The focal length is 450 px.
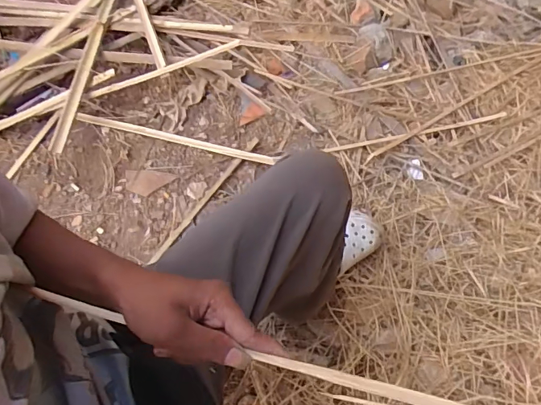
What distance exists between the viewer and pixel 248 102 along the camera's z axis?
3.769 feet

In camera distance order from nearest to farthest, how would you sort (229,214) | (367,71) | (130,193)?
1. (229,214)
2. (130,193)
3. (367,71)

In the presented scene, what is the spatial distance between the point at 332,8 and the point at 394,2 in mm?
176

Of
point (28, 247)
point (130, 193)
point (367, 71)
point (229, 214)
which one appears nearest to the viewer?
point (28, 247)

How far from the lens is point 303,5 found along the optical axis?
1.249 m

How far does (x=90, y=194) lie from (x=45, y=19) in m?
0.504

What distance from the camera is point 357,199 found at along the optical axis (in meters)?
1.043

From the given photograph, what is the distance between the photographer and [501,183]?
1.021 metres

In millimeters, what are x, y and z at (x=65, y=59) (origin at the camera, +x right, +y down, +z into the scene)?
(-506, -353, 1120)

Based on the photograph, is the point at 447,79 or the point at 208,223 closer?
the point at 208,223

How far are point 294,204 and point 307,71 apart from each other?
736mm

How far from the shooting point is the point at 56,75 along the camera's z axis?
114.0cm

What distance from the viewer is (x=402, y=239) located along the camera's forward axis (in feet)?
3.266

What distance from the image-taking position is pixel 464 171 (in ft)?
3.469

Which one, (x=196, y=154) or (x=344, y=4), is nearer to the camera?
(x=196, y=154)

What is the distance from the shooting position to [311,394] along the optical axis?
0.834 meters

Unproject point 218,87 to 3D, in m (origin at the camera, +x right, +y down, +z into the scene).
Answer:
(-0.134, -0.298, 1.168)

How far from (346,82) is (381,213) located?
36.3 cm

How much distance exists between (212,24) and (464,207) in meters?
0.769

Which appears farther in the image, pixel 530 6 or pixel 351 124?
pixel 530 6

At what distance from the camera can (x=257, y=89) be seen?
1134 millimetres

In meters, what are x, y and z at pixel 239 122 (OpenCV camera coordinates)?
(-0.080, -0.207, 1.170)

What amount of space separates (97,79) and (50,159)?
0.746 feet
